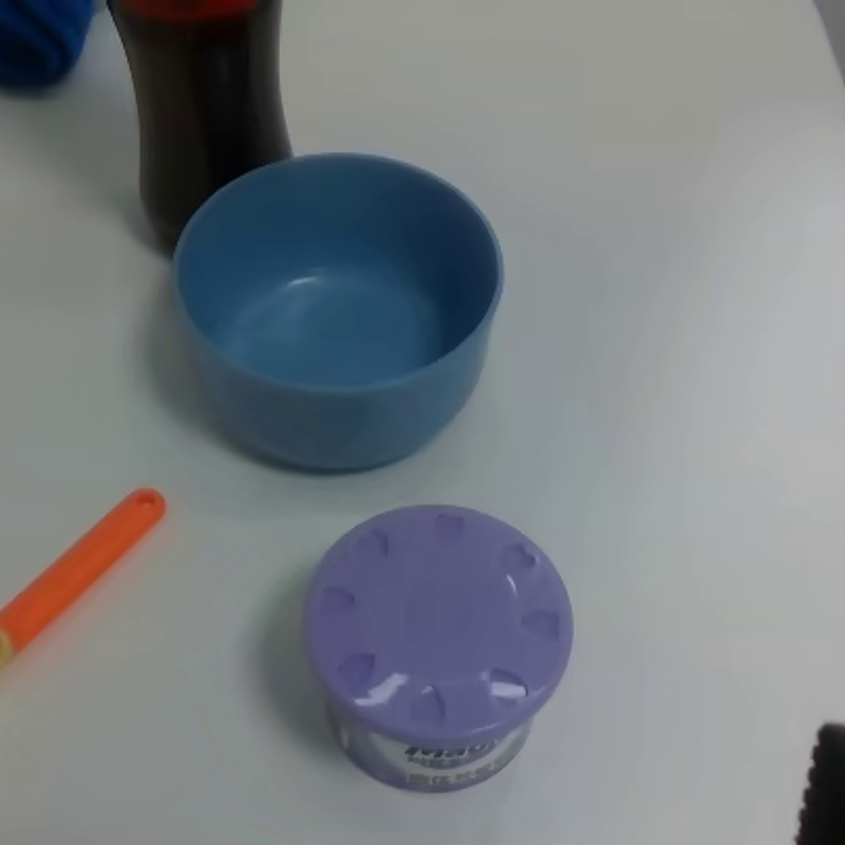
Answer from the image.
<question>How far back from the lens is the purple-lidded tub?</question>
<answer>35.2 cm</answer>
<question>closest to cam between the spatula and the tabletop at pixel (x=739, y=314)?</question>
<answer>the spatula</answer>
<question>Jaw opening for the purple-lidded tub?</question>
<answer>7.5 cm</answer>
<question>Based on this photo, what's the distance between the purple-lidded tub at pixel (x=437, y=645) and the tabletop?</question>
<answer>23.2 cm</answer>
